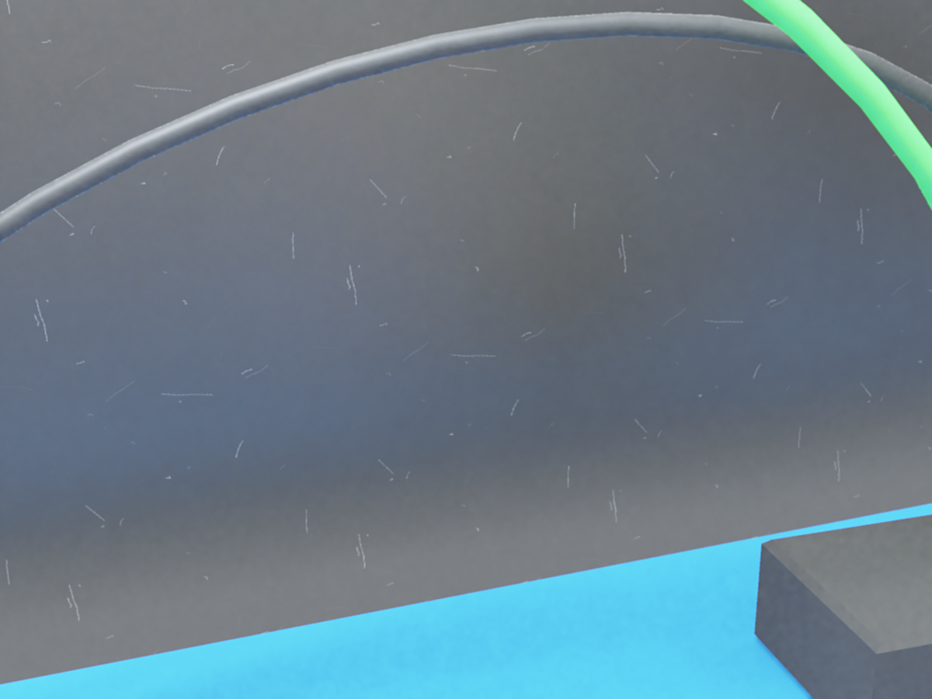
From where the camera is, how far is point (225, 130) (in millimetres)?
411

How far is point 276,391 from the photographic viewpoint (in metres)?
0.444

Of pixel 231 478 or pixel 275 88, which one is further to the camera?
pixel 231 478

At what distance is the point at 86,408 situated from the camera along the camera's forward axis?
42.4 cm

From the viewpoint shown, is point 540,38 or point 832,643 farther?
point 832,643

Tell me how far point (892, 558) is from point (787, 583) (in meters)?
0.029

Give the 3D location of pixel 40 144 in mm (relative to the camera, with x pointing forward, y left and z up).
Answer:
(394, 118, 57)

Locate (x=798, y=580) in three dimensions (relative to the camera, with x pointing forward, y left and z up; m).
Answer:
(0.374, -0.088, -0.061)

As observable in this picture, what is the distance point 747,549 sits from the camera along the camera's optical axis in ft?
1.485

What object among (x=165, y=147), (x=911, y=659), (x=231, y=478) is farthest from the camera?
(x=231, y=478)

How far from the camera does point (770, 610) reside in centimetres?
39.1

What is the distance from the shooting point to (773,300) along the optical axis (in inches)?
19.66

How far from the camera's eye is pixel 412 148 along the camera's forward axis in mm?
433

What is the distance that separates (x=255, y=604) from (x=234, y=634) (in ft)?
0.041

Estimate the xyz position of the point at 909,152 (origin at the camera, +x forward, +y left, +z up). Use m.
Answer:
(0.302, -0.095, 0.042)

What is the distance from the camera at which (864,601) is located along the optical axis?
35.9 centimetres

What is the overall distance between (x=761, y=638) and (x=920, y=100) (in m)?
0.160

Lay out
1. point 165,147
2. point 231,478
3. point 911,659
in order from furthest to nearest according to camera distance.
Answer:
point 231,478
point 911,659
point 165,147

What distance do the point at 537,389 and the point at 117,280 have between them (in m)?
0.145

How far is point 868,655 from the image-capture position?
34.3 cm

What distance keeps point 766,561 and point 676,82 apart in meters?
0.161

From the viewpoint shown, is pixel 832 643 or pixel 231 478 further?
pixel 231 478

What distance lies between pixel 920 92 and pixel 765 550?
13.6 centimetres
